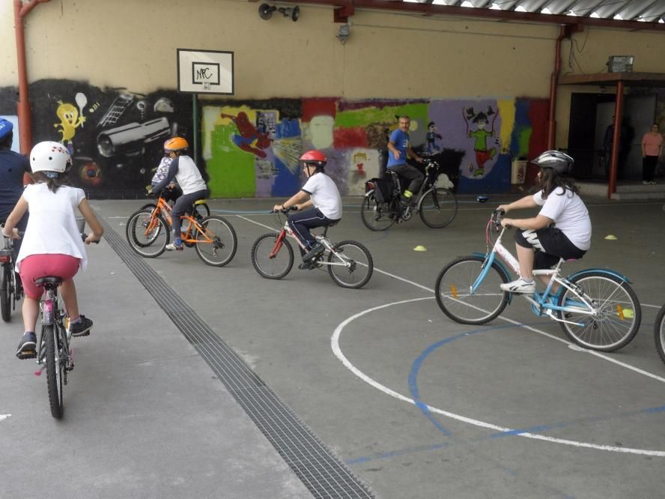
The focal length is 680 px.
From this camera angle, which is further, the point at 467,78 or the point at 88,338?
the point at 467,78

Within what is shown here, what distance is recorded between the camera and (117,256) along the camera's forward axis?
30.0 feet

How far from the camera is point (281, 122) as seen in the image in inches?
647

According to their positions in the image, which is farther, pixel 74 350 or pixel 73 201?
pixel 74 350

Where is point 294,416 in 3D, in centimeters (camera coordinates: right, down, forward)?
(-24, 106, 429)

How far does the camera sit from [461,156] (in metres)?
18.5

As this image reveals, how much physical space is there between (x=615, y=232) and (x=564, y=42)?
888cm

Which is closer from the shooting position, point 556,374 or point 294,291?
point 556,374

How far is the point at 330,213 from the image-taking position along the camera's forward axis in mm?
7645

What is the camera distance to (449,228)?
40.4ft

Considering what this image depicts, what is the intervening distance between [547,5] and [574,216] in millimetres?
14453

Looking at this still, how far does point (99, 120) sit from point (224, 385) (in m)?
11.7

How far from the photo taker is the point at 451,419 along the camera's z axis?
425 cm

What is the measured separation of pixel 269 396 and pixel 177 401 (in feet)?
2.02

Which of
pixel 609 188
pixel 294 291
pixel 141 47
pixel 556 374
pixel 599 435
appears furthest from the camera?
pixel 609 188

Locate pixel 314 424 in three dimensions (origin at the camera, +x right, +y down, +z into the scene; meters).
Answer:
(-0.11, 1.08, 4.17)

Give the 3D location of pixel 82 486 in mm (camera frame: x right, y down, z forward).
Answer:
(-1252, 1184, 3366)

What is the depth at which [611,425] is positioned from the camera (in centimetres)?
420

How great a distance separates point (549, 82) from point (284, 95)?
783 cm

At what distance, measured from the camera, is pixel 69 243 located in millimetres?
4302

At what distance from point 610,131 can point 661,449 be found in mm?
17946

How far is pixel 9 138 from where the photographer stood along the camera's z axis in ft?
19.3

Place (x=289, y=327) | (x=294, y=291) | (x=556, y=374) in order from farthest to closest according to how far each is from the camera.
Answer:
1. (x=294, y=291)
2. (x=289, y=327)
3. (x=556, y=374)
